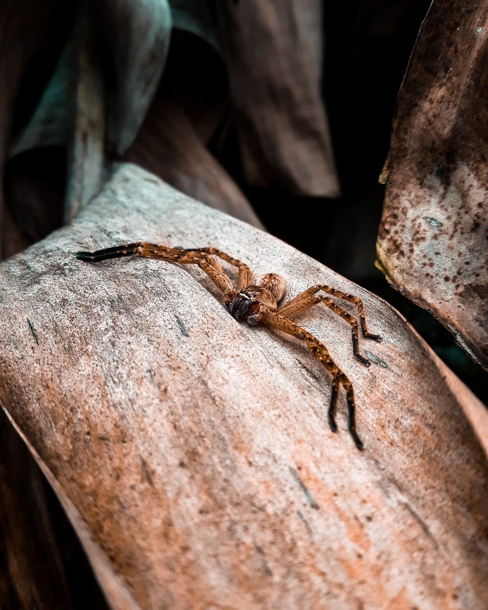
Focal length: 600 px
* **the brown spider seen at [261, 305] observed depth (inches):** 6.3
